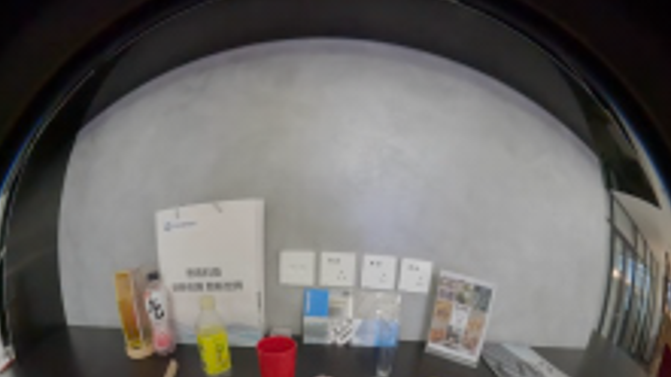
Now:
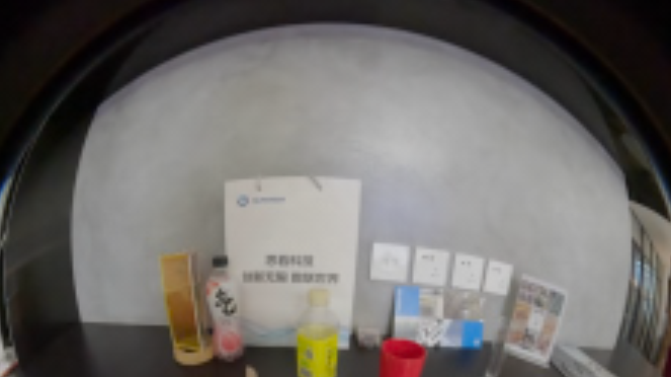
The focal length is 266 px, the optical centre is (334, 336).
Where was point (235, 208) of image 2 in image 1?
[163, 232]
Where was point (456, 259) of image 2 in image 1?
[365, 260]
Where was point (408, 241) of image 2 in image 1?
[314, 247]
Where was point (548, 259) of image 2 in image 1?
[480, 254]
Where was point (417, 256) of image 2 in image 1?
[323, 260]
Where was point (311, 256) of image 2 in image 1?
[218, 268]
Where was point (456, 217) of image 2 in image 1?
[363, 219]
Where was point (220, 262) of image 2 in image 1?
[153, 277]
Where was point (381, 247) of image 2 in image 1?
[287, 255]
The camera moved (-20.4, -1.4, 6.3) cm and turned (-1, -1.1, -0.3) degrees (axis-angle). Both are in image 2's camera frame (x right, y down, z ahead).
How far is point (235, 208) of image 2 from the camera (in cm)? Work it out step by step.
Same point in image 1: (163, 232)
Lens distortion: too large to triangulate
Estimated depth ≈ 43.1 cm
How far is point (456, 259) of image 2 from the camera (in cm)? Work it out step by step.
Same point in image 1: (365, 260)
Lens distortion: too large to triangulate
Estimated depth ≈ 57.1 cm
